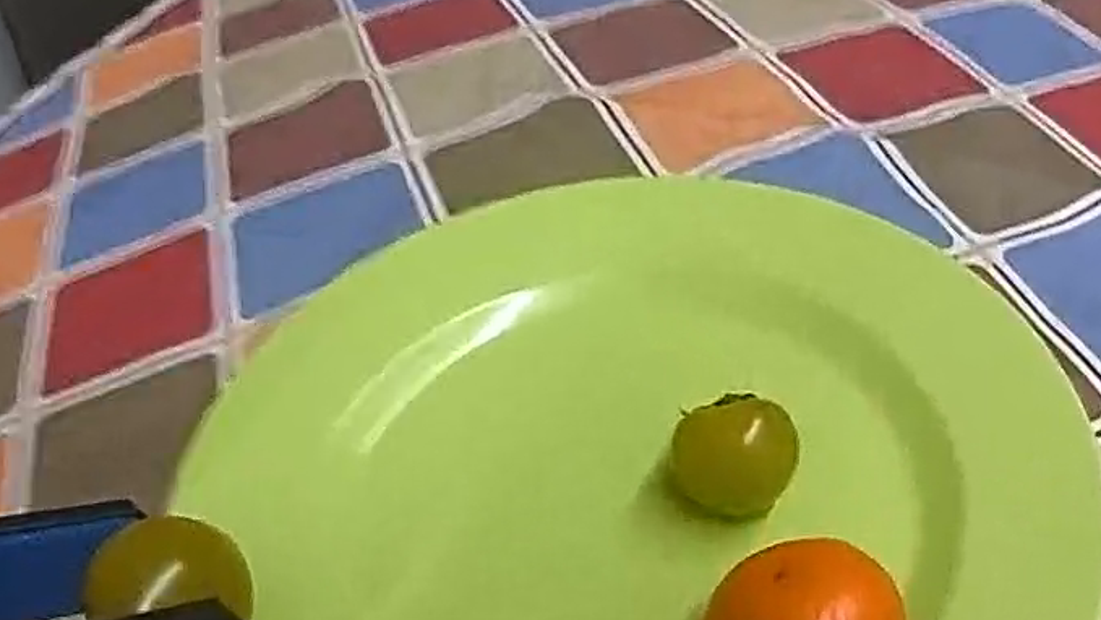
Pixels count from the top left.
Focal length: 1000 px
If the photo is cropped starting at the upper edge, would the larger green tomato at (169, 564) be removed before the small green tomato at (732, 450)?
no

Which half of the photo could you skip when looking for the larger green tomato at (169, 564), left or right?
right

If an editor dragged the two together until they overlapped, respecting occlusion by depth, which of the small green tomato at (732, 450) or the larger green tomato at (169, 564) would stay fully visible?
the larger green tomato

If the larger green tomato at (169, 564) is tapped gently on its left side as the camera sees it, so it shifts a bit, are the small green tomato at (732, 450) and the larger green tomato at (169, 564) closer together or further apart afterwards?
closer together

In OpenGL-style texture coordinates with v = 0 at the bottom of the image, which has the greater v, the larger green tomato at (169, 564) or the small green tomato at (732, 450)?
the small green tomato

